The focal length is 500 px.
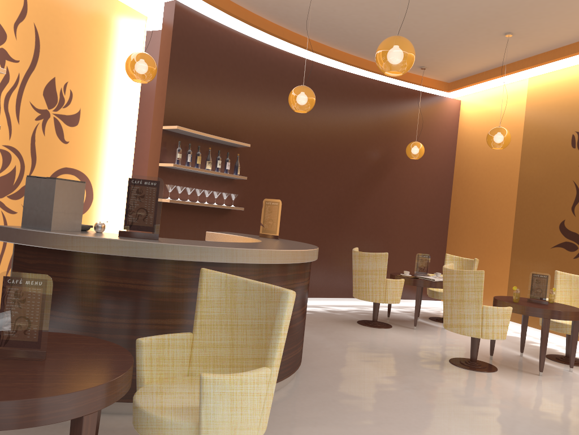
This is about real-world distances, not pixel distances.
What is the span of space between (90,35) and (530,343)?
6746mm

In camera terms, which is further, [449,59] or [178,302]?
[449,59]

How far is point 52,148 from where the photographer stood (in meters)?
5.57

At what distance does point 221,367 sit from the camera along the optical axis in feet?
8.63

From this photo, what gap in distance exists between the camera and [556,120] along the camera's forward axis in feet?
23.8

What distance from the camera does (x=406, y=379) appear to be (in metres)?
4.51

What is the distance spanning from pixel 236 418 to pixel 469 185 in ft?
25.2

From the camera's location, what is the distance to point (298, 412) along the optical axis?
3.48 m

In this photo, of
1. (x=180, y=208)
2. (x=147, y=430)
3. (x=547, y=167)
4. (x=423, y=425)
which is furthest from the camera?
(x=547, y=167)

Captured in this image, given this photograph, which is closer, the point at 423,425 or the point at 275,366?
the point at 275,366

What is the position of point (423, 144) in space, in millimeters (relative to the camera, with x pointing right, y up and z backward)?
(2394, 1295, -8939)

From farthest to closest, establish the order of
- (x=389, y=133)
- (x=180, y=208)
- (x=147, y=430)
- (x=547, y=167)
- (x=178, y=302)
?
(x=389, y=133) → (x=547, y=167) → (x=180, y=208) → (x=178, y=302) → (x=147, y=430)

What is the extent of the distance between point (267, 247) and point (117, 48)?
13.1 feet

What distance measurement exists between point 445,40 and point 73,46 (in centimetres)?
482

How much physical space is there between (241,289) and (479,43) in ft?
19.3

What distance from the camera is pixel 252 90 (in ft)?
23.3

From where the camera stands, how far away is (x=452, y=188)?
363 inches

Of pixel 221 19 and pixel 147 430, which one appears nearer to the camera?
pixel 147 430

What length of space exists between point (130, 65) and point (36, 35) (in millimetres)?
1382

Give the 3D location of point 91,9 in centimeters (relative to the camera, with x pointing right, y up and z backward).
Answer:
(-232, 242, -586)

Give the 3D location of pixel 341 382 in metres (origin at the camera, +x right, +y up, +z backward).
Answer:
(0.44, -1.39, -4.24)

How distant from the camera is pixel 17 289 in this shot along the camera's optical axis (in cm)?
197

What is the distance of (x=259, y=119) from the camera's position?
7237 millimetres
